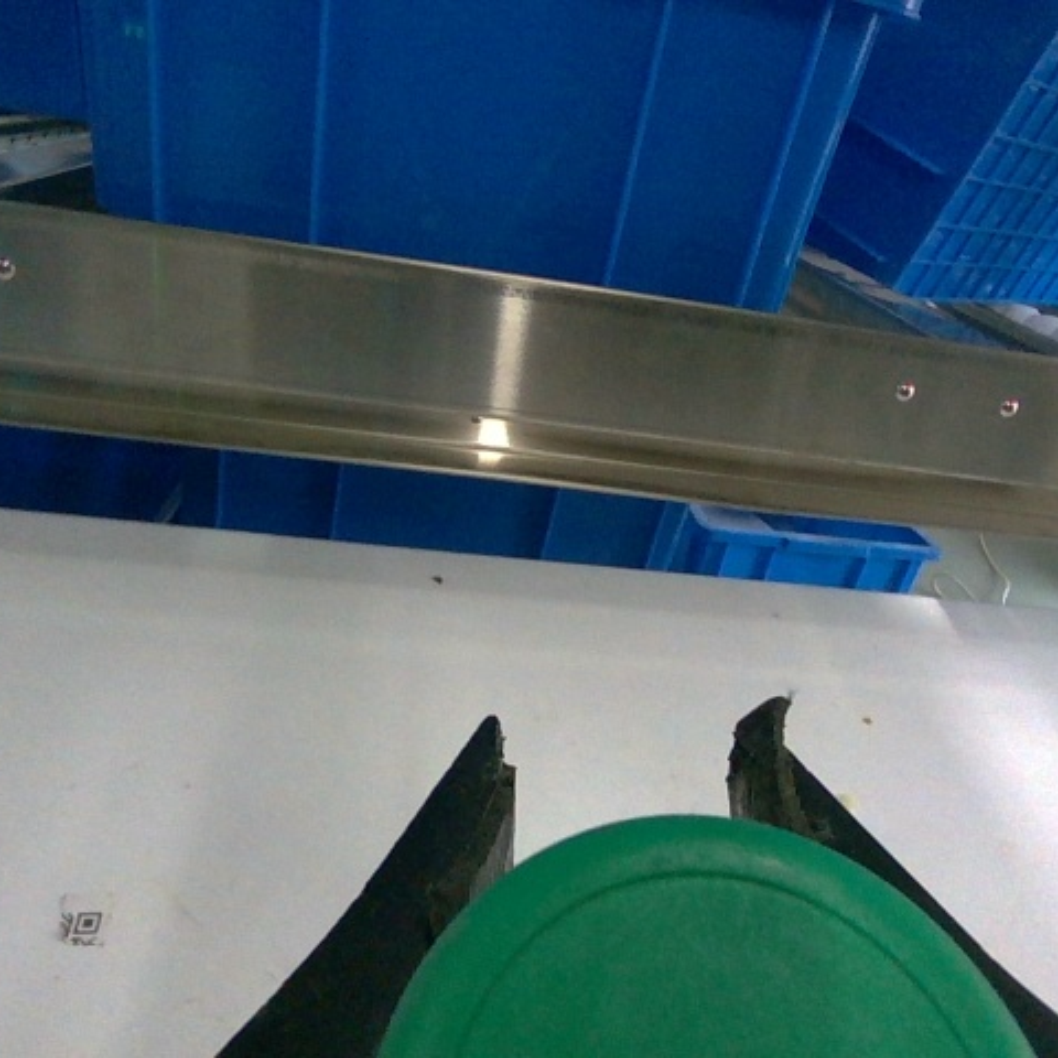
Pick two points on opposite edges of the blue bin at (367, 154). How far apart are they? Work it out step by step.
True size ≈ 32.1 cm
Edges: (95, 154), (829, 154)
Size in the image = 829 − 95 = 734 px
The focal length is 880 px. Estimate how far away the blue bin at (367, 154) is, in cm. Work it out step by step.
Distance from the camera = focal length × true size ÷ size in the image = 880 × 32.1 ÷ 734 = 38.5 cm
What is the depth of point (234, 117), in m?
0.363
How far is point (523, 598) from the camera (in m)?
0.490
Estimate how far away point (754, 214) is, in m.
0.407
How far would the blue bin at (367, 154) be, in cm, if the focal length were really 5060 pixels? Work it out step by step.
Distance from the camera = focal length × true size ÷ size in the image = 5060 × 32.1 ÷ 734 = 221.3 cm
